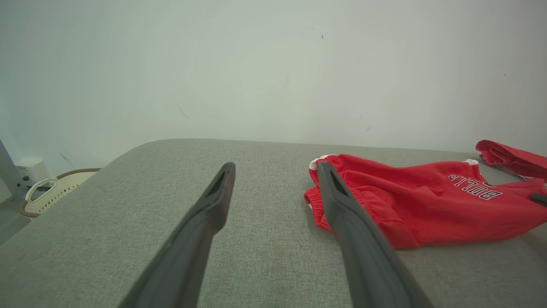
Which of these is closer to the viewer: the spot at pixel [108, 272] or the spot at pixel [322, 118]?
Answer:
The spot at pixel [108, 272].
Would you say the spot at pixel [210, 144] sits under 80 centimeters away from the camera? Answer yes or no.
Answer:
Yes.
Tell me how far into the scene the spot at pixel [267, 104] sits, measured from the camera. (Unit: centimeters) A rough figure will do.
Answer:
Around 60 centimeters.
Can you tell how far the spot at pixel [290, 283] is from the camera? (Unit: centimeters) A rough figure will do.
Answer:
Around 19 centimeters.
In this image, is the spot at pixel [401, 98] over 80 centimeters away from the camera? Answer yes or no.
Answer:
No.
